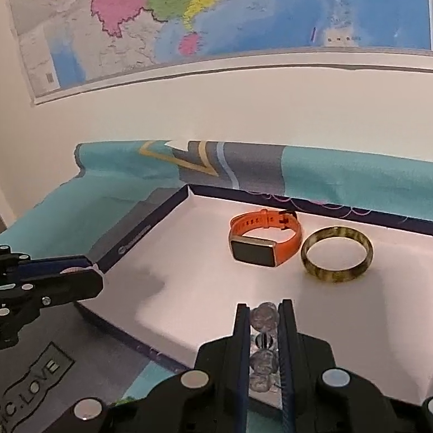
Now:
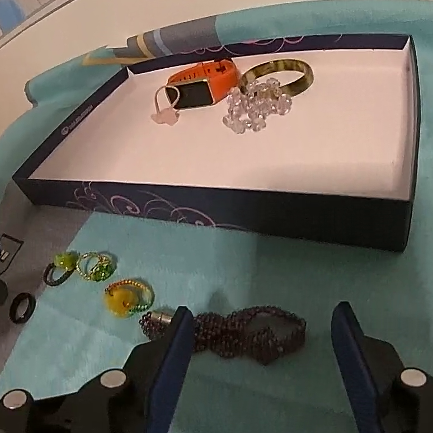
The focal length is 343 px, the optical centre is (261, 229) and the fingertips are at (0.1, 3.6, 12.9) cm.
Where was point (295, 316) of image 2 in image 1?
out of view
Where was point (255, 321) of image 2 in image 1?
out of view
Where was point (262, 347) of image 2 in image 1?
out of view
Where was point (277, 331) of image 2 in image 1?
out of view
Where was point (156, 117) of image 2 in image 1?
[215, 259]
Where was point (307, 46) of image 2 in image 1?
[373, 220]
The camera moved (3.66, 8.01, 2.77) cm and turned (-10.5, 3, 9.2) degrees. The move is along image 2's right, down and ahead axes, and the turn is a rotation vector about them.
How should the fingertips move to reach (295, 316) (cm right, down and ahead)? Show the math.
Same point in image 1: out of view, so can't triangulate
Depth by eye: about 13.0 cm
Right of the camera = (x - centre x) * depth / focal length = (295 - 261) * 13.0 / 343 = 1.3 cm
Down from the camera = (y - centre y) * depth / focal length = (316 - 229) * 13.0 / 343 = 3.3 cm
Offset = (right, down, depth) - fingertips = (1.3, 3.3, 13.0) - (0.1, 3.6, 12.9) = (1.2, -0.3, 0.1) cm
Between the fingers? yes
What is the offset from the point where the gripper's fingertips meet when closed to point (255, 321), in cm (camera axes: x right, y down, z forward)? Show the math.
Same point in image 1: out of view, so can't triangulate
Depth by eye: about 13.3 cm
Right of the camera = (x - centre x) * depth / focal length = (255 - 261) * 13.3 / 343 = -0.2 cm
Down from the camera = (y - centre y) * depth / focal length = (321 - 229) * 13.3 / 343 = 3.6 cm
Offset = (right, down, depth) - fingertips = (-0.2, 3.6, 13.3) - (0.1, 3.6, 12.9) = (-0.3, 0.0, 0.4) cm
Between the fingers? yes
